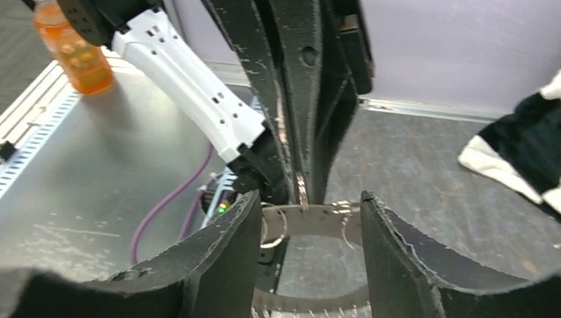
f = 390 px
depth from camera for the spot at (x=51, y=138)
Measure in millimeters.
731 millimeters.
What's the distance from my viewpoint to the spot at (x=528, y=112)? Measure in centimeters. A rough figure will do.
58 centimeters.
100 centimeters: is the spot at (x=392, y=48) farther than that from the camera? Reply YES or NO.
NO.
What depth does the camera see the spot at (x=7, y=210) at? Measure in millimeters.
641 millimeters.
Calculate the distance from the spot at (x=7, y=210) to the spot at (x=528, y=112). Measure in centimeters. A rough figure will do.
82 centimeters.
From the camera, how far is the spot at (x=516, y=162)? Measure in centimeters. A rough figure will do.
58 centimeters.
